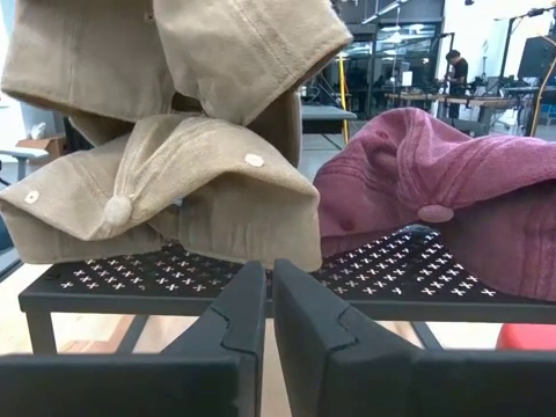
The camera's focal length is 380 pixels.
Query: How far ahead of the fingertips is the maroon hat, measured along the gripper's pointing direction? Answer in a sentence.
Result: The fingertips would draw level with the maroon hat after a forward move of 9.6 centimetres.
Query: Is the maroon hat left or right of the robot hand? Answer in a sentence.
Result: Relative to the end effector, the maroon hat falls on the right.
